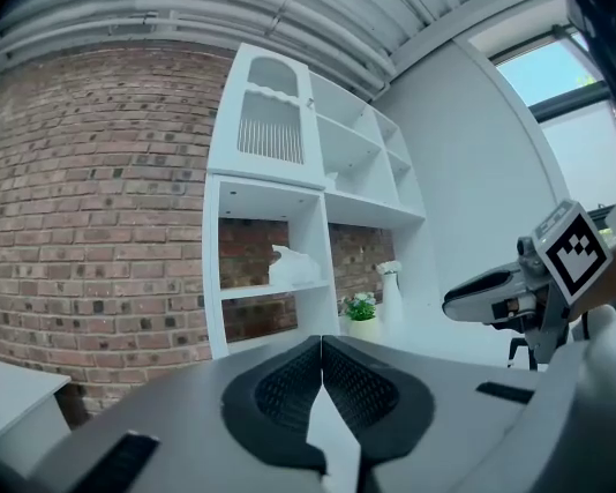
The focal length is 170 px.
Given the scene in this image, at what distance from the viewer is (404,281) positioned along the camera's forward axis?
0.94m

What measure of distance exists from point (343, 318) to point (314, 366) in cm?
63.7

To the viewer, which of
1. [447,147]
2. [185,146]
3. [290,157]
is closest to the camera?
[290,157]

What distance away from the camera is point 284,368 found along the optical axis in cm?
7.1

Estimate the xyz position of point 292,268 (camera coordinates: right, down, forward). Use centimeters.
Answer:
(-3.5, 4.8, 38.1)

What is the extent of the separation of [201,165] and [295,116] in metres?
0.41

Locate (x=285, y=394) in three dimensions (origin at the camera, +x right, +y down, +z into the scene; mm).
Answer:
(-12, 71, 69)

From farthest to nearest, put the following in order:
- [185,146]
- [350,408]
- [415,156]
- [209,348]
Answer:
[415,156]
[185,146]
[209,348]
[350,408]

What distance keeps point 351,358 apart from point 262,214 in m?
0.54

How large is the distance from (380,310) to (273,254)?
0.58 meters

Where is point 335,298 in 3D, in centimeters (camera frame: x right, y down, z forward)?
(6.8, 13.2, 42.6)

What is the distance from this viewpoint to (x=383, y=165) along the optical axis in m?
0.72

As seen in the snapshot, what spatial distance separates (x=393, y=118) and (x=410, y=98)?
22.2cm

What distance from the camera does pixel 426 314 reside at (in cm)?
79.6

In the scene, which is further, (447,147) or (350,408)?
(447,147)

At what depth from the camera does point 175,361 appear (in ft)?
1.43

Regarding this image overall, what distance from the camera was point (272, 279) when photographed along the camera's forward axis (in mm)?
393

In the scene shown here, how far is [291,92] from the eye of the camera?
48.4 cm

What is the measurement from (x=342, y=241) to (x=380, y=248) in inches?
12.92

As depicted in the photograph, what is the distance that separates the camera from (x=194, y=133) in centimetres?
60.1

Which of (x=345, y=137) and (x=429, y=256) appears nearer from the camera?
(x=345, y=137)

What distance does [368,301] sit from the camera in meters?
0.61

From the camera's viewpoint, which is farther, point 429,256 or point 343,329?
point 429,256
